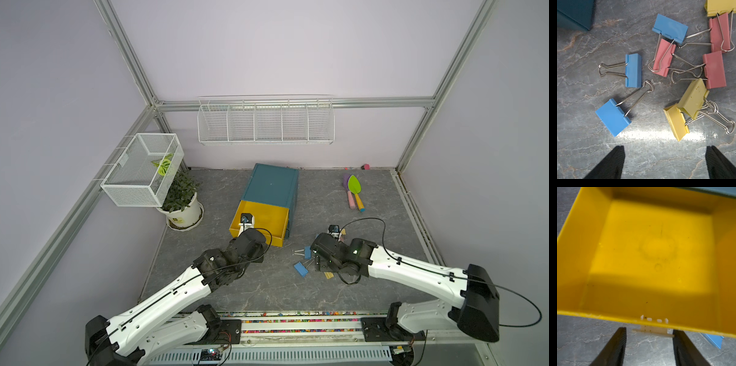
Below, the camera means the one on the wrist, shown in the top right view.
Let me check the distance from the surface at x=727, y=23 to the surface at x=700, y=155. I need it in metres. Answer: 0.202 m
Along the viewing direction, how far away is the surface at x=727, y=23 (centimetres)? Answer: 14.9 cm
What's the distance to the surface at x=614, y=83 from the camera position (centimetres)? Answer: 21.3 cm
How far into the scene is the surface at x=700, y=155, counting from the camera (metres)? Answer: 0.180 m
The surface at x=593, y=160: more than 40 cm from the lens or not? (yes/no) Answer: no
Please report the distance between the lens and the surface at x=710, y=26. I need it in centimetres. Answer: 16.3 cm
